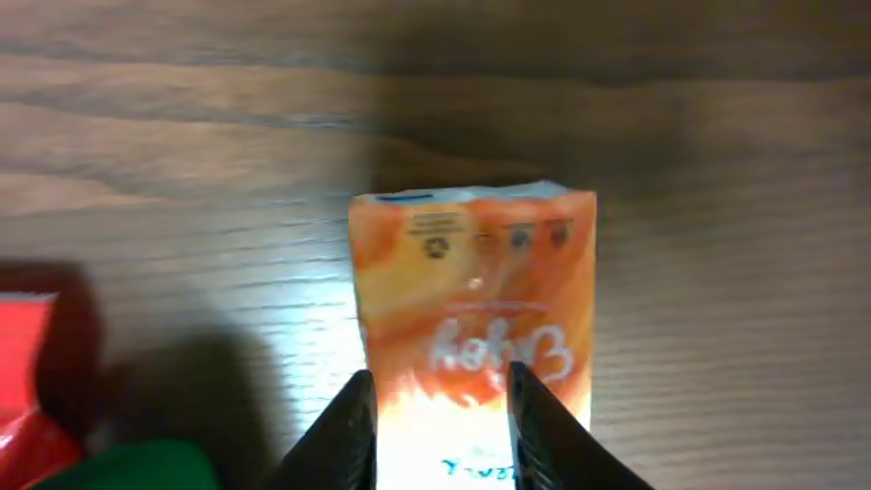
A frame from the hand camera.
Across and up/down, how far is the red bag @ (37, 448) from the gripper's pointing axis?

4.2 inches left, 1.2 inches down

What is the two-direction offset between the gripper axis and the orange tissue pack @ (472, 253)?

0.3 inches right, 1.2 inches up

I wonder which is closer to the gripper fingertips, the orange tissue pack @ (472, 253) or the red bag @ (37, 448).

orange tissue pack

